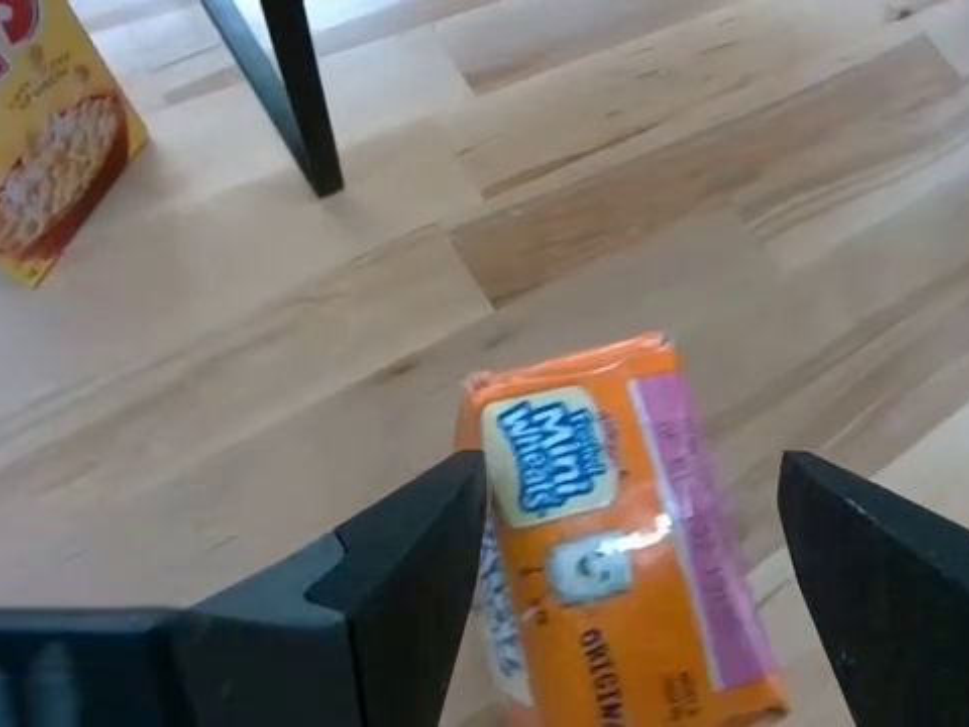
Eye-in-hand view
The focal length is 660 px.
(1) Would you say the orange cereal box seen at x=628, y=645 is less than 2.1 inches from the gripper's fingertips?
Solution: yes
(2) wrist camera vertical offset from the gripper axis to the yellow cereal box seen at x=37, y=124
[inches] Use signs: + is down.
Solution: -2.3
(3) what is distance of the yellow cereal box seen at x=37, y=124 to the camera
[inches]
Solution: 7.7
(4) How far do the fingertips need to slide left or right to match up with the yellow cereal box seen at x=37, y=124 in inches? Use signs: + is right.
Solution: -6.9
